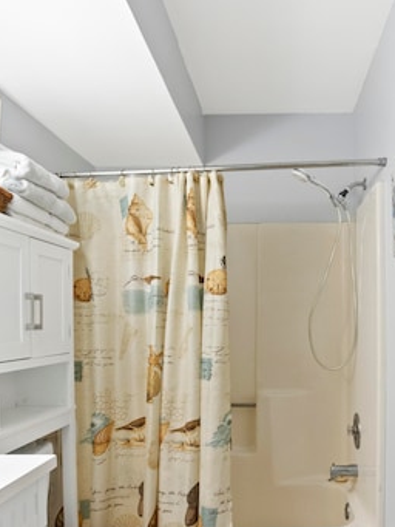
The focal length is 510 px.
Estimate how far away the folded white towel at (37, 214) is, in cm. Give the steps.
Endpoints: (8, 205), (70, 228)
Physical size ~ 23.2 cm
Apparent size = sqrt((70 - 8)**2 + (228 - 205)**2) = 66 px
Depth = focal length * physical size / apparent size = 510 * 23.2 / 66 = 179.3 cm
